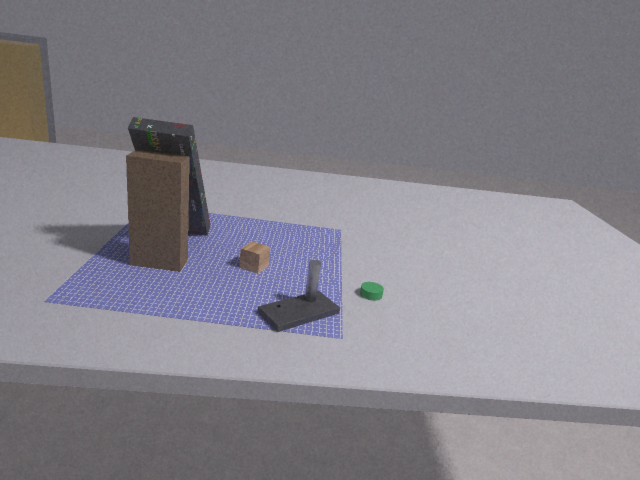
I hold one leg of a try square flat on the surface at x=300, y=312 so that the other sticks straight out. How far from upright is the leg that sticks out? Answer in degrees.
about 1°
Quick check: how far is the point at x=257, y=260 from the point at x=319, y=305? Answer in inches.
about 5.3 inches
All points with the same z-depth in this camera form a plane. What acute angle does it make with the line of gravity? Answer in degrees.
about 24°
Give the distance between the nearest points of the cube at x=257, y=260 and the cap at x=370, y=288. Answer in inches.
about 6.1 inches
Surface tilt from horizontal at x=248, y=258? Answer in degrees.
about 90°
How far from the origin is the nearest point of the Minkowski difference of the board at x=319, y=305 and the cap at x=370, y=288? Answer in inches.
about 2.4 inches
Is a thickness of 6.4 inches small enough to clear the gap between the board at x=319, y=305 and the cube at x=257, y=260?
no
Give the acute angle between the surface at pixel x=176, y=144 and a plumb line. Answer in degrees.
about 31°
